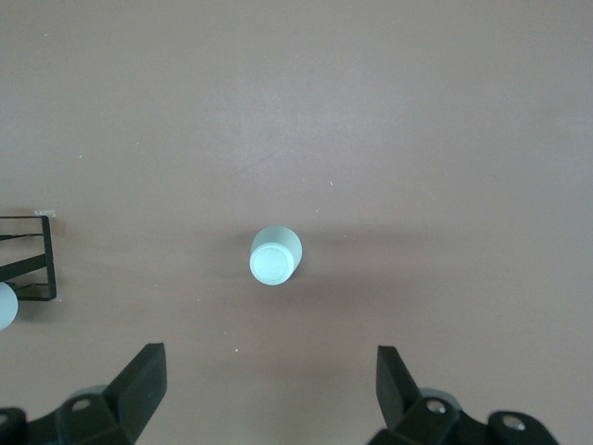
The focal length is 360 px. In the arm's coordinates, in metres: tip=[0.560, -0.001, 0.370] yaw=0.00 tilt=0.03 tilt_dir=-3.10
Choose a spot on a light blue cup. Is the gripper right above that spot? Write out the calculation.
Light blue cup: at (276, 247)
Going straight down, the gripper lands at: (296, 235)
Error right in the image ≈ -0.024 m
Error up in the image ≈ -0.003 m
Image right, in the arm's axes = (cos(yaw), sin(yaw)) = (cos(0.00), sin(0.00)) = (1.000, 0.000)
Image up, in the arm's axes = (-sin(yaw), cos(yaw)) = (0.000, 1.000)
Move = error right × image right + error up × image up = -0.024 × (1.000, 0.000) + (-0.003) × (0.000, 1.000) = (-0.024, -0.003) m
Target = tip + move = (0.560, -0.001) + (-0.024, -0.003) = (0.536, -0.004) m
Distance to move = √((-0.024)² + (-0.003)²) = 0.024 m
Lined up (within 0.02 m)? 0.024 ≥ 0.02, so no
